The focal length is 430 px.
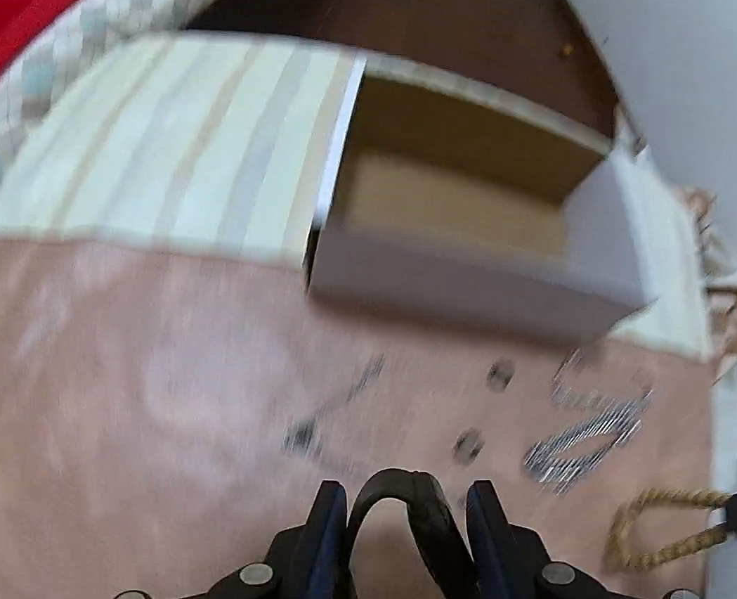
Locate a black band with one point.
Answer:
(401, 577)

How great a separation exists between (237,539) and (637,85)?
1558mm

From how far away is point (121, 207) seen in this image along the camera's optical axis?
0.231 meters

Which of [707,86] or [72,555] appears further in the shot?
[707,86]

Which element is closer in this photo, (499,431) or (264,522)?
(264,522)

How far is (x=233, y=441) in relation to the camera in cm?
19.1

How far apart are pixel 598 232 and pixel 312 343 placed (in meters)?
0.196

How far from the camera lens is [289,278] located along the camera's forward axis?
0.764ft

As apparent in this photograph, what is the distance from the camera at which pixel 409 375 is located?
0.732ft

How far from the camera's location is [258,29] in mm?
1026

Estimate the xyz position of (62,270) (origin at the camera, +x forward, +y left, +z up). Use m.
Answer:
(0.207, 0.179, 0.026)

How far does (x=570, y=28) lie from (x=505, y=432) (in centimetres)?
200.5

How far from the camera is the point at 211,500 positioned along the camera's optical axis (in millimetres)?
177

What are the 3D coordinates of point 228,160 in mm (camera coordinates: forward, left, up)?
(259, 90, 92)

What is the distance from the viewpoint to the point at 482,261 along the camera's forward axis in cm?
18.3

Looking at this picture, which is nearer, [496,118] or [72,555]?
[72,555]

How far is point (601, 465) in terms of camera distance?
224 mm

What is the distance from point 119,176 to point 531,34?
1.672m
